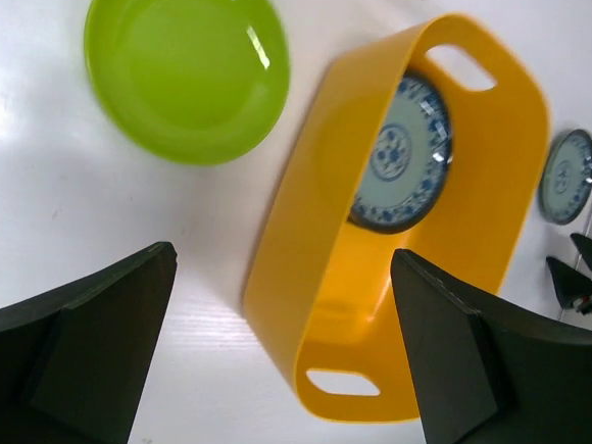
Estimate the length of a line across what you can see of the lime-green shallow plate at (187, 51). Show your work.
Actual span ~ 14.8 cm
Edge pixels: (87, 62), (288, 62)
Span in the image = 288 - 87 = 201 px
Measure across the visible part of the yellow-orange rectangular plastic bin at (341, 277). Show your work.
Actual span ~ 30.8 cm
Edge pixels: (325, 418), (468, 18)
Span in the image = sqrt((468 - 325)**2 + (418 - 18)**2) = 425 px
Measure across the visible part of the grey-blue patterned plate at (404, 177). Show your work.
Actual span ~ 14.2 cm
Edge pixels: (383, 232), (437, 91)
Span in the image = sqrt((437 - 383)**2 + (232 - 91)**2) = 151 px
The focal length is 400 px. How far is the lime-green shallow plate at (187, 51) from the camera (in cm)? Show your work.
Depth = focal length * actual span / span in the image = 400 * 14.8 / 201 = 29.5 cm
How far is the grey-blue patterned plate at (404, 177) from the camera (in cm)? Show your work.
Depth = focal length * actual span / span in the image = 400 * 14.2 / 151 = 37.6 cm
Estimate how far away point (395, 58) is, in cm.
26.9
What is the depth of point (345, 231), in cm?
40.9
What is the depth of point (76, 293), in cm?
9.4
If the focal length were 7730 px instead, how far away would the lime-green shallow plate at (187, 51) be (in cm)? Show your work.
Depth = focal length * actual span / span in the image = 7730 * 14.8 / 201 = 569.2 cm
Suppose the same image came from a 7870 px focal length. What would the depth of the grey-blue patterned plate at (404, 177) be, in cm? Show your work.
Depth = focal length * actual span / span in the image = 7870 * 14.2 / 151 = 740.1 cm
